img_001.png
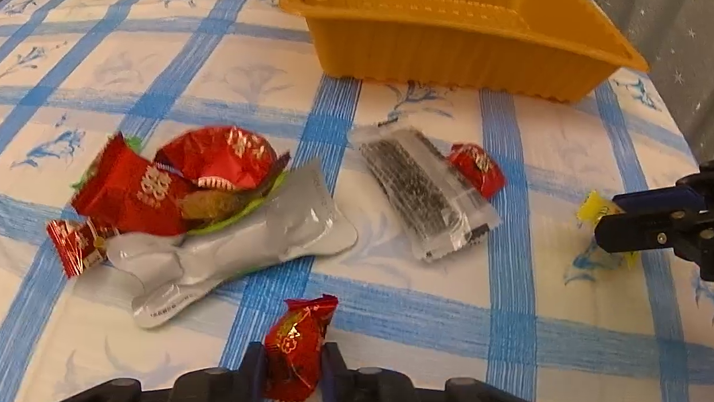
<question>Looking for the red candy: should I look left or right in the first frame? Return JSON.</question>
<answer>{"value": "left"}</answer>
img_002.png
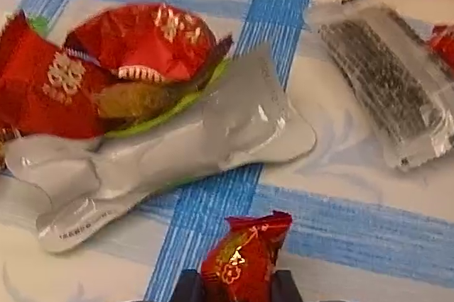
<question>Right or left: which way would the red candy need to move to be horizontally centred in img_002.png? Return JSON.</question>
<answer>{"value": "right"}</answer>
